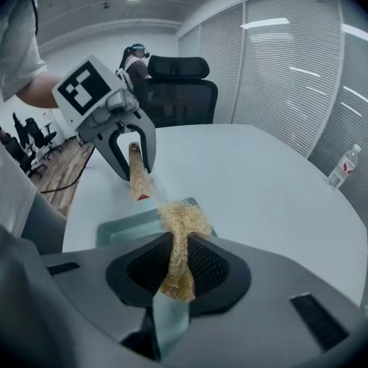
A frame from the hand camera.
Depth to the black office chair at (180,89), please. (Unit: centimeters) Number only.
45.5
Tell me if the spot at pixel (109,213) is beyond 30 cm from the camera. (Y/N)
N.
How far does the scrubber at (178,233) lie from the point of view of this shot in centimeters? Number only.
10.7
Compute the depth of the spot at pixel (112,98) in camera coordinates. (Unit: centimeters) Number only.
9.7
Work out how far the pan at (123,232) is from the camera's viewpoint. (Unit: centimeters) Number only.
15.3
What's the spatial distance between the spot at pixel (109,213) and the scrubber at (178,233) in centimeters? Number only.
15.2
